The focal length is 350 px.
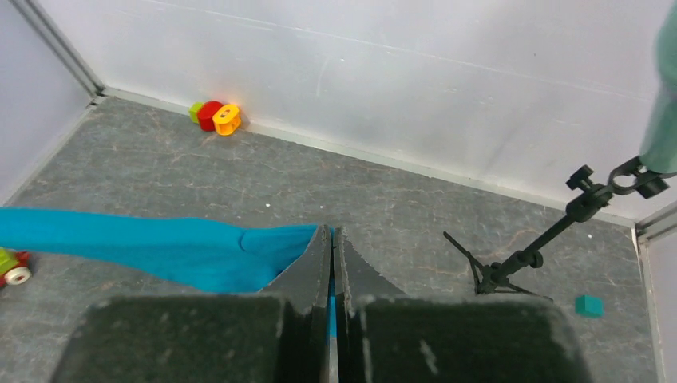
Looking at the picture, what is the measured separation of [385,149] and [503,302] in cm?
65.6

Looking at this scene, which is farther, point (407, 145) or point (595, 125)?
point (407, 145)

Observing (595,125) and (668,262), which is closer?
(595,125)

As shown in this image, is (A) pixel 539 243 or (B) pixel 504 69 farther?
(B) pixel 504 69

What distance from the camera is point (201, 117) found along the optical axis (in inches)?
27.33

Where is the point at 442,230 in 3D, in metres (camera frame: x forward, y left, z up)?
(0.604, -0.185, -0.066)

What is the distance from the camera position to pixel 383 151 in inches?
26.85

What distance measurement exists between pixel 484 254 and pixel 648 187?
0.33m

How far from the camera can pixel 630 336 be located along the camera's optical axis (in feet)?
1.69

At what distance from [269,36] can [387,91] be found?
20.7 cm

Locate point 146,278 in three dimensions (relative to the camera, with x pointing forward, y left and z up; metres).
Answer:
(0.565, 0.314, -0.141)

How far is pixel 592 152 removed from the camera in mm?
534

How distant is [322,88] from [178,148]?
32.6 cm

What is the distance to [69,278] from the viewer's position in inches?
22.27

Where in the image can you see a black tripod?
(527, 255)

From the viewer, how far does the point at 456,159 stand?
2.106 ft

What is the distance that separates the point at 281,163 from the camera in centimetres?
67.9

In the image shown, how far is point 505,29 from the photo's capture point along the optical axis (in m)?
0.42
